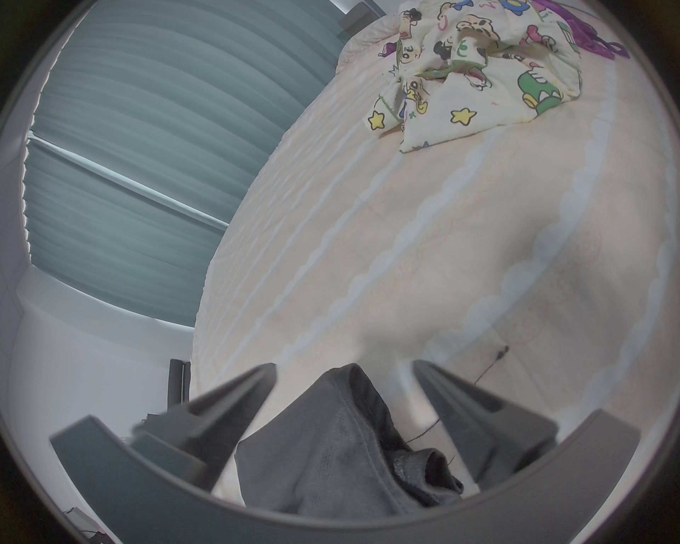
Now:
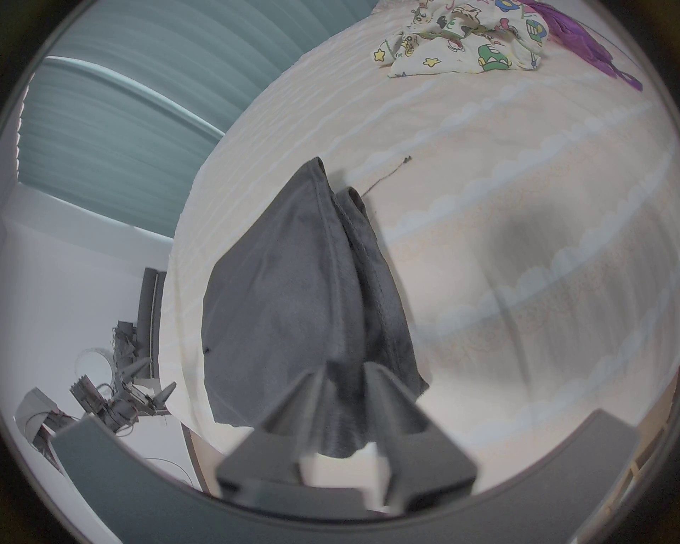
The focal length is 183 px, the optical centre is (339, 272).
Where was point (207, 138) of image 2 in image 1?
[211, 230]
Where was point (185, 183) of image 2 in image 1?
[199, 275]
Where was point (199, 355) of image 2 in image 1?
[241, 499]
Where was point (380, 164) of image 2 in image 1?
[451, 352]
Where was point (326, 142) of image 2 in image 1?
[342, 280]
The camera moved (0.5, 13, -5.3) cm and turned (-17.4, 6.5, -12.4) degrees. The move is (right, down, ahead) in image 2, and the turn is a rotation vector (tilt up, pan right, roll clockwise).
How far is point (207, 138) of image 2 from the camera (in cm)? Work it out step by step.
Same point in image 1: (211, 230)
Lens distortion: too large to triangulate
Estimated depth: about 104.9 cm
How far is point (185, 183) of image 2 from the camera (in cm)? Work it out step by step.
Same point in image 1: (199, 275)
Lens distortion: too large to triangulate
Estimated depth: about 131.6 cm
